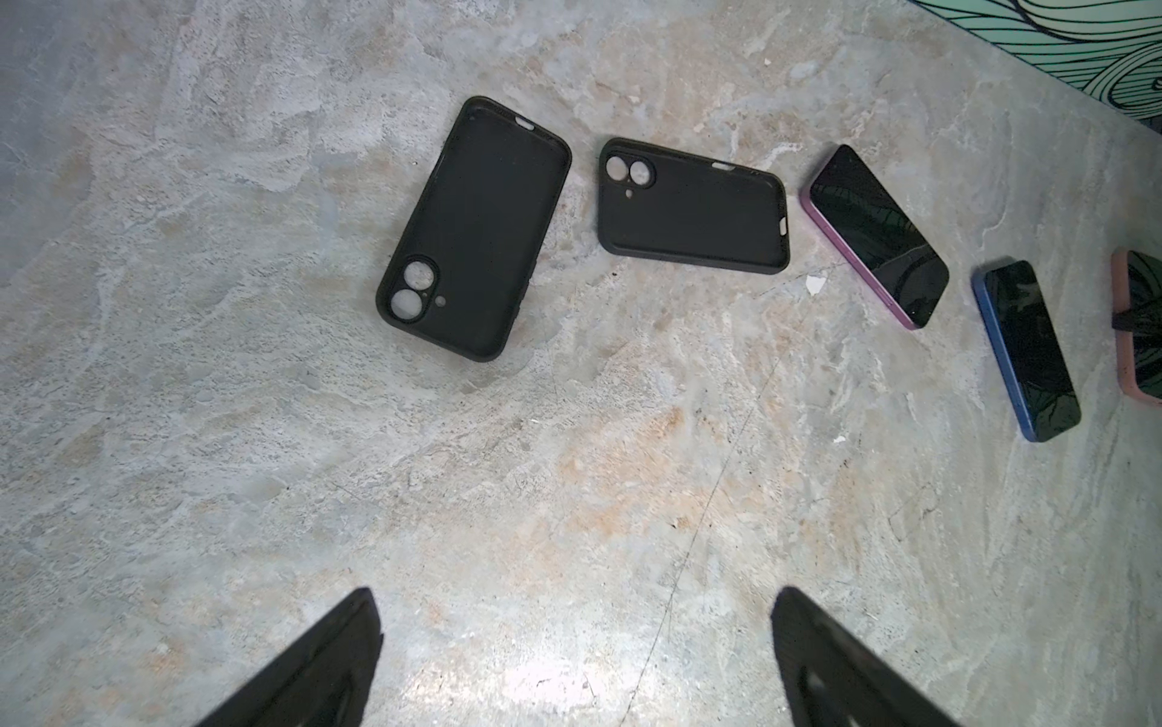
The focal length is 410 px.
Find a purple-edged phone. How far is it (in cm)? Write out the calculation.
Pixel: (876, 236)
Endpoints: (819, 167), (934, 309)
Size in the image = sqrt((934 - 819)^2 + (309 - 167)^2) = 183 px
Actual size: about 14.8 cm
Distance = focal length * actual size / size in the image = 410 * 14.8 / 183 = 33.2 cm
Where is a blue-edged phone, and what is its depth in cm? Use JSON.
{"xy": [1027, 350], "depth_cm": 36.0}
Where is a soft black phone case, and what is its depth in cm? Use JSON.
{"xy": [474, 227], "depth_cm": 25.0}
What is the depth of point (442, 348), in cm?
23.7
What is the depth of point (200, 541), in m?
0.194
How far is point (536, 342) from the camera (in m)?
0.253
